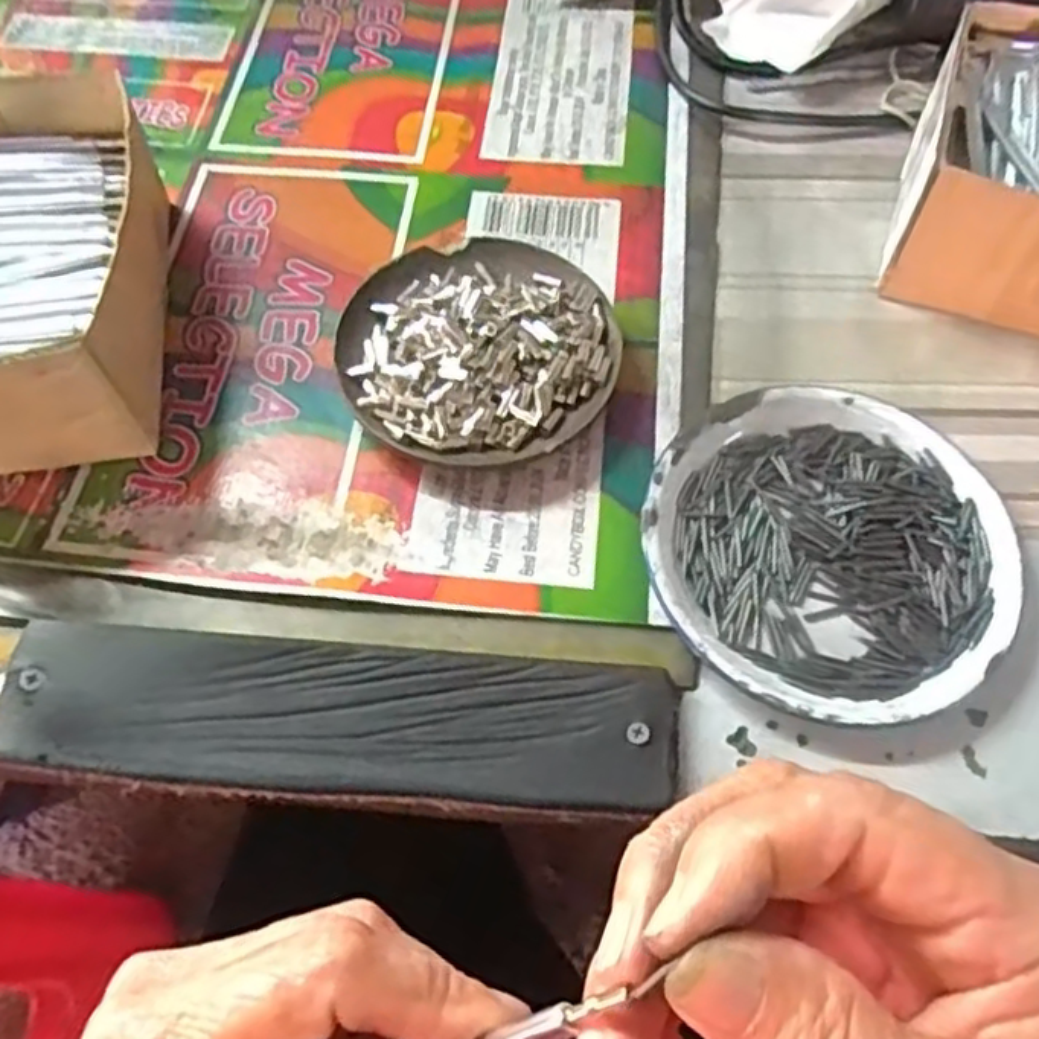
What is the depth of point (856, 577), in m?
0.333
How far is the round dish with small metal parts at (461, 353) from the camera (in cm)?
37.9
